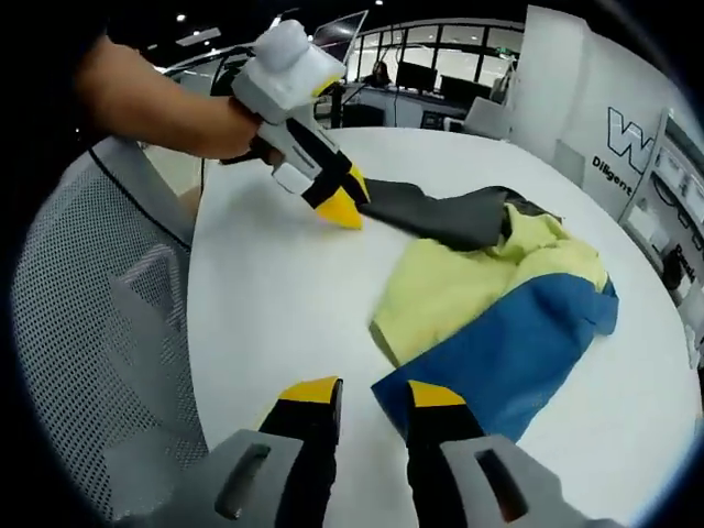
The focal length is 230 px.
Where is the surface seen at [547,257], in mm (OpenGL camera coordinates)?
(169, 17, -168)

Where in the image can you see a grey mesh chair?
(88, 330)

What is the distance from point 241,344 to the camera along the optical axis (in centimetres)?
13.8

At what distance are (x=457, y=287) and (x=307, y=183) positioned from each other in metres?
0.144

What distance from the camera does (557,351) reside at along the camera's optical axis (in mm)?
126

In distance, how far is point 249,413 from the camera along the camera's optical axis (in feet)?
0.356

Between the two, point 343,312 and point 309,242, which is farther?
point 309,242

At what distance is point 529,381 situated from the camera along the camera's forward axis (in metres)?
0.115

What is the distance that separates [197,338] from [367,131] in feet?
1.839

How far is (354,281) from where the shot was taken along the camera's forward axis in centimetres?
18.4

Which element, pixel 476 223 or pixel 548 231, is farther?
pixel 548 231

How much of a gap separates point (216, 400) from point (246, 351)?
42mm

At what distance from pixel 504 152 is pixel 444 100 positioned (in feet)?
6.976

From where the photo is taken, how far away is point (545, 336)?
0.135m

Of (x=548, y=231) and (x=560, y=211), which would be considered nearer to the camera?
(x=548, y=231)

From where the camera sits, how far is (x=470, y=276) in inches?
7.15

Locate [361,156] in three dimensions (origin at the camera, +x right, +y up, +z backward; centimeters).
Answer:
(-0.8, 20.8, -36.7)

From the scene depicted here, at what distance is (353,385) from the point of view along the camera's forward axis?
12.9 centimetres

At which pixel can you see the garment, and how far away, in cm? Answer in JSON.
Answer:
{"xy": [495, 297], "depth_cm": 16.0}
